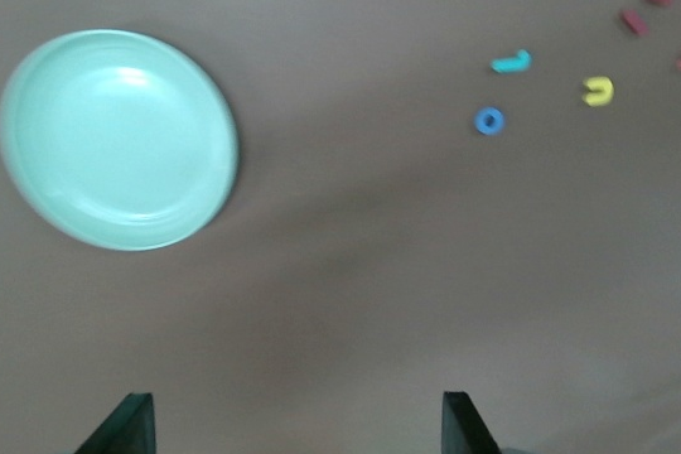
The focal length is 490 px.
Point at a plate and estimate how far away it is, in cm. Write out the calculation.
Position in the image: (117, 133)
Endpoints: (117, 30), (117, 249)
Size in pixels = 249 - 30 = 219 px
Real size ~ 19.7 cm
Depth = focal length * real size / size in pixels = 490 * 19.7 / 219 = 44.1 cm
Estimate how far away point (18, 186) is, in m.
0.46
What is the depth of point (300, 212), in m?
0.49
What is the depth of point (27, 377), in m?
0.53
